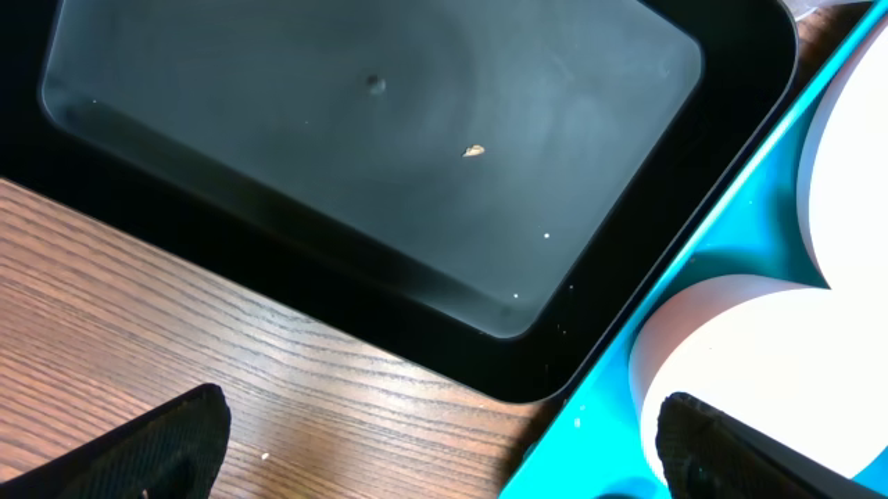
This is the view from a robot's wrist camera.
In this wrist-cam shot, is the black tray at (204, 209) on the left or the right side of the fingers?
Confirmed: left.
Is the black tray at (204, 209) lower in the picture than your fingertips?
No.
